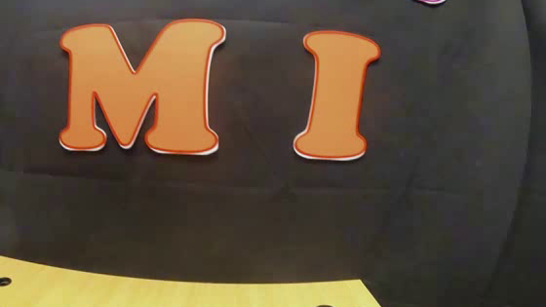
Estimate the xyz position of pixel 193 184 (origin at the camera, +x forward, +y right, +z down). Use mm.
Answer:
(648, -169, 74)

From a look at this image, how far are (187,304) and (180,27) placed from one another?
26.13 inches

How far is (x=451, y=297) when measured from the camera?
0.71m

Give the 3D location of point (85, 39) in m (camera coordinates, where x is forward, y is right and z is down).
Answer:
(0.531, -0.387, -0.280)

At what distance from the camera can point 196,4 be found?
1.807ft

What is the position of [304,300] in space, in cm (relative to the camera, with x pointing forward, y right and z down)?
(66.0, 7.7, 39.1)

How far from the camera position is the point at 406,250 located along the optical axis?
72.4cm

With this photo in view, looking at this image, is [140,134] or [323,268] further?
[323,268]

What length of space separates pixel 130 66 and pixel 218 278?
594mm

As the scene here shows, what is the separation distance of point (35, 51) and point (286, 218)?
737 millimetres

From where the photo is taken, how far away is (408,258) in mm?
728

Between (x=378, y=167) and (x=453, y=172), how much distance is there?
0.672ft

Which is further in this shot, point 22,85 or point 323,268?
point 323,268

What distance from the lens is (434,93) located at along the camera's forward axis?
66.0 cm

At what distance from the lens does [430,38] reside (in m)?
0.62

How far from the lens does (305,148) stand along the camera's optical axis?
0.66 m

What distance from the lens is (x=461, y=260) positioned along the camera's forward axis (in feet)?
2.31

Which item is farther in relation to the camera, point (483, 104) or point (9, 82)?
point (483, 104)

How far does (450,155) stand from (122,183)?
76.8 centimetres

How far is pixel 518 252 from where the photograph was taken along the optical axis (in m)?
0.58

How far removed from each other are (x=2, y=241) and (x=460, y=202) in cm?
125.8
